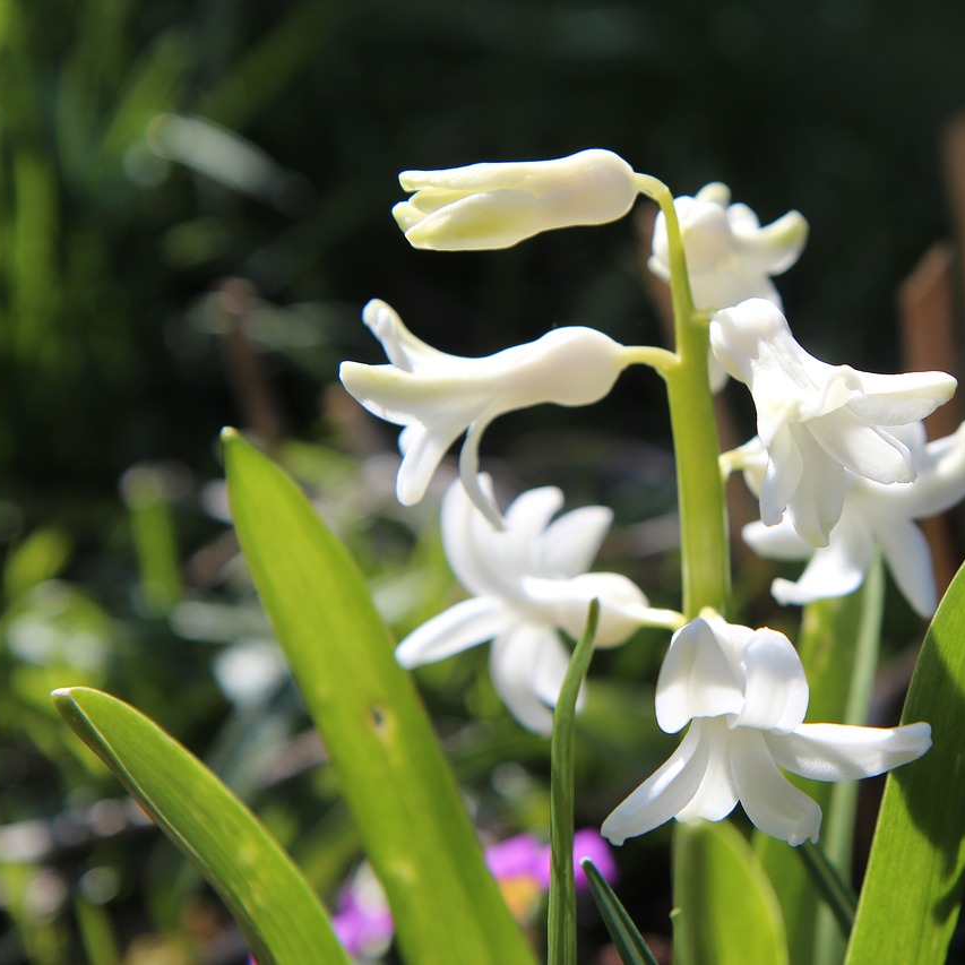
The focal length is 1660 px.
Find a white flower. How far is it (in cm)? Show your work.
Location: (750, 737)
Opposite edges: (666, 731), (927, 737)
Span in the image = √((927 − 666)² + (737 − 731)²) = 261 px
Real span ≈ 3.3 cm
Depth = focal length × real span ÷ span in the image = 1660 × 3.3 ÷ 261 = 21.0 cm
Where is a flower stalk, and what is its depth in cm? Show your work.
Location: (694, 431)
Opposite edges: (655, 179), (712, 609)
Span in the image = √((712 − 655)² + (609 − 179)²) = 434 px
Real span ≈ 6.0 cm
Depth = focal length × real span ÷ span in the image = 1660 × 6.0 ÷ 434 = 22.9 cm
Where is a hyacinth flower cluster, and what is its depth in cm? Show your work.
Location: (794, 468)
Opposite edges: (492, 166), (817, 839)
Span in the image = √((817 − 492)² + (839 − 166)²) = 747 px
Real span ≈ 10.2 cm
Depth = focal length × real span ÷ span in the image = 1660 × 10.2 ÷ 747 = 22.7 cm
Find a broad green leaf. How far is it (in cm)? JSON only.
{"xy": [950, 761], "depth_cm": 22.2}
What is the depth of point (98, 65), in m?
0.640
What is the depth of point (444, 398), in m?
0.223
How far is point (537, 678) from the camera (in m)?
0.263
